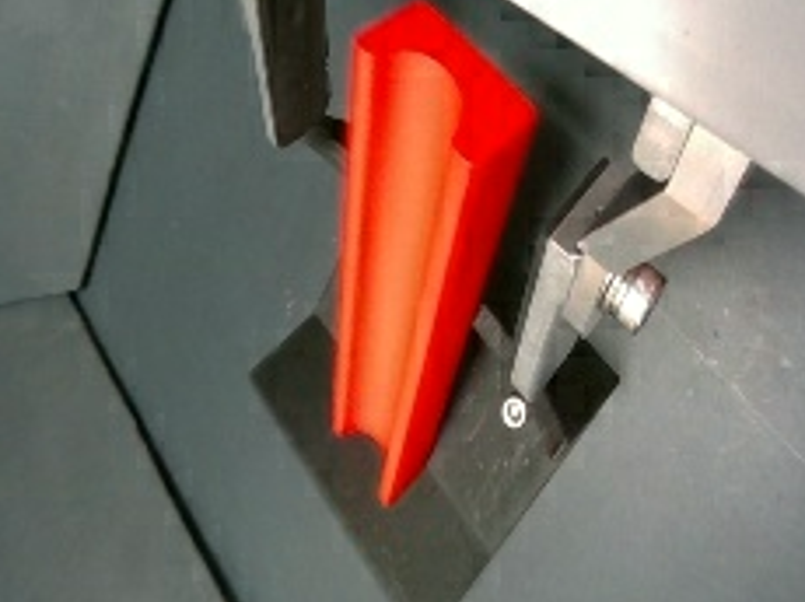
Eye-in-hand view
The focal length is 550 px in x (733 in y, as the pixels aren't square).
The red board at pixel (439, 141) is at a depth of 13 cm.
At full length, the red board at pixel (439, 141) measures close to 15 cm.
